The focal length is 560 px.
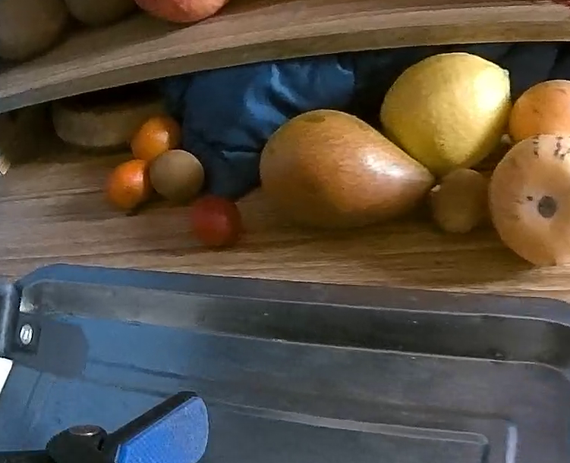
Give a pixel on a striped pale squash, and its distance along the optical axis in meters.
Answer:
(552, 198), 0.192 meters

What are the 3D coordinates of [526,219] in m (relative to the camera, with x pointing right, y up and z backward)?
(0.089, 0.005, -0.198)

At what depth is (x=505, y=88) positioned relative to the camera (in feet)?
0.77

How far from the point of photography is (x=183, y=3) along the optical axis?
279 mm

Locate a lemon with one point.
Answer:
(445, 111)

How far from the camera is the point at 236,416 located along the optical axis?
0.699 ft

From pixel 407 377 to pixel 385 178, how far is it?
80 mm

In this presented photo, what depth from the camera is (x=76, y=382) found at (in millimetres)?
247

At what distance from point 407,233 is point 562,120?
84 mm

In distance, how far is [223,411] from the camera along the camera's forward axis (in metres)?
0.22

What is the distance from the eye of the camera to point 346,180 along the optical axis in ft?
0.74

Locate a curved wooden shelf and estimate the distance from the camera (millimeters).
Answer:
(461, 24), 236 millimeters

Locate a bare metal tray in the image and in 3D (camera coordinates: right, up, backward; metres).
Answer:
[309,305], at (0.009, -0.028, -0.220)

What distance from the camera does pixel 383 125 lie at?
25.6cm

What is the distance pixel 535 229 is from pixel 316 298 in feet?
0.29

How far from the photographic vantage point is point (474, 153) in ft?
0.78

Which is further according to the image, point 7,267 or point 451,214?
point 7,267

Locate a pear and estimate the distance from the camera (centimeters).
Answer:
(343, 168), 22.5 centimeters

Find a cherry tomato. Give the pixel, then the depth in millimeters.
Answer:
(215, 221), 266 millimeters

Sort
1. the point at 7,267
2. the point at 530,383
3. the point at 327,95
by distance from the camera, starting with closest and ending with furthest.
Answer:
the point at 530,383 → the point at 327,95 → the point at 7,267

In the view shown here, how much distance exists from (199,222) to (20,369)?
120mm

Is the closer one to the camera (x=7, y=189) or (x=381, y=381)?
(x=381, y=381)

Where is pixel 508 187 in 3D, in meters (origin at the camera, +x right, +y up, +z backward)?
(0.083, 0.017, -0.202)
